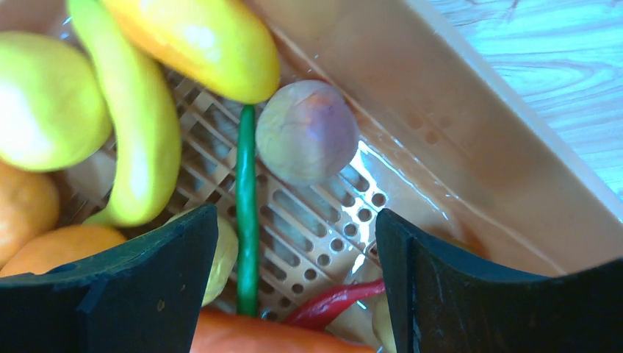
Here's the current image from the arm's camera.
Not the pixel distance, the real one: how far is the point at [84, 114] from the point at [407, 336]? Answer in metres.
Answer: It comes to 0.198 m.
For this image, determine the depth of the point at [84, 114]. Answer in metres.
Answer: Around 0.179 m.
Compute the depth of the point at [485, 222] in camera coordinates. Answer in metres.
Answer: 0.214 m.
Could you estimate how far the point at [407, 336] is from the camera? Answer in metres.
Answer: Approximately 0.099 m.
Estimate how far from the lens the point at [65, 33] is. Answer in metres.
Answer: The depth is 0.204 m.
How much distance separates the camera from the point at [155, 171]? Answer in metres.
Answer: That's 0.189 m.
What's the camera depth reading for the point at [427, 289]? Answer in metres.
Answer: 0.082 m from the camera.
